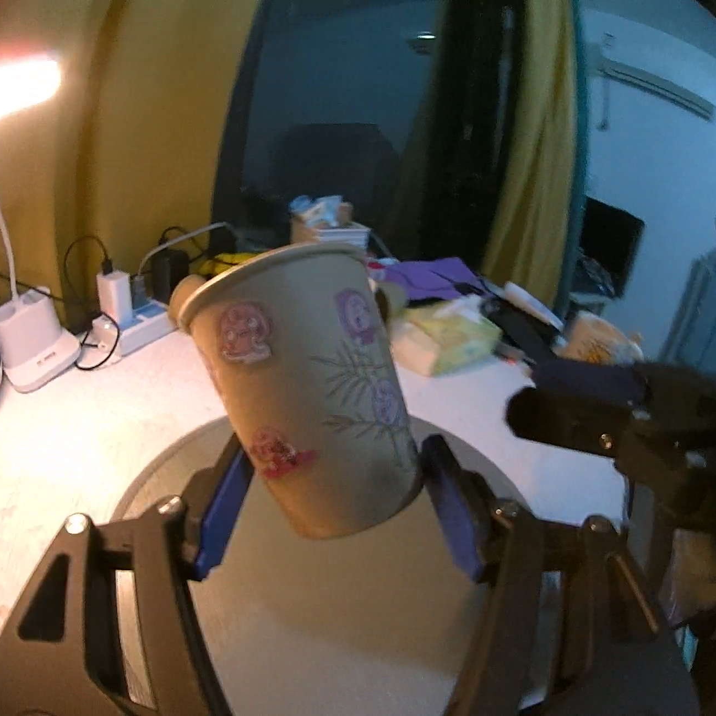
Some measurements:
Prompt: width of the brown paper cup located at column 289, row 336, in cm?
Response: 5.1 cm

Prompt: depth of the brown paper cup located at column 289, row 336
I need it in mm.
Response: 85 mm

